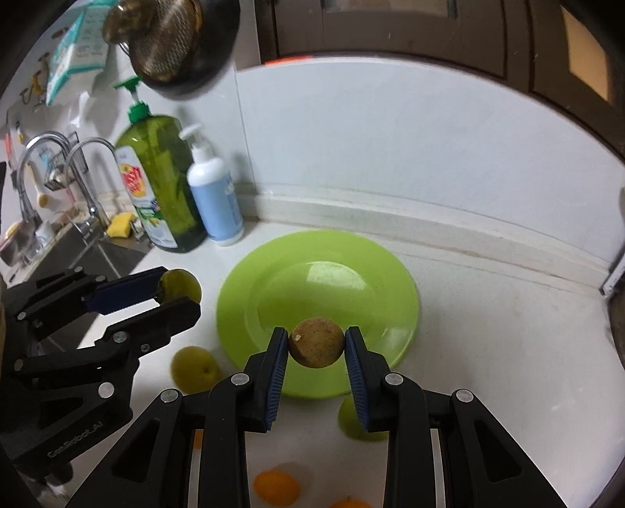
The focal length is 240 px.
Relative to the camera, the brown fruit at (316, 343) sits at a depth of 11cm.
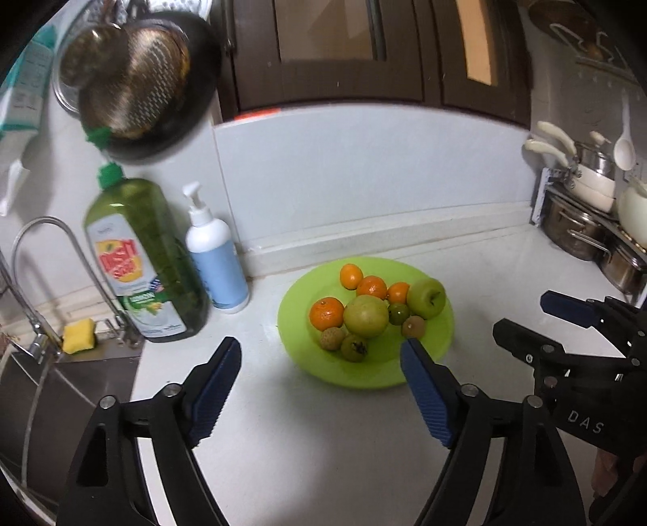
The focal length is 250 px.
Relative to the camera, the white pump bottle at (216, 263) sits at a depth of 29cm.
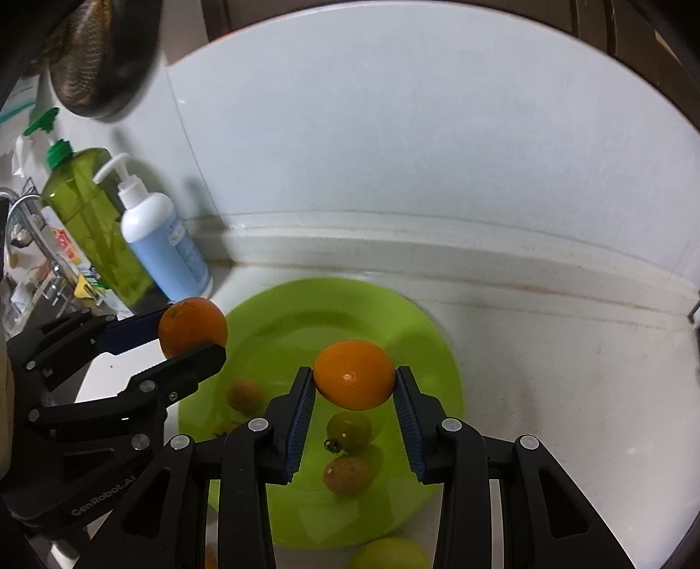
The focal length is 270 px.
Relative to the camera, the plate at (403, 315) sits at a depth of 21cm.
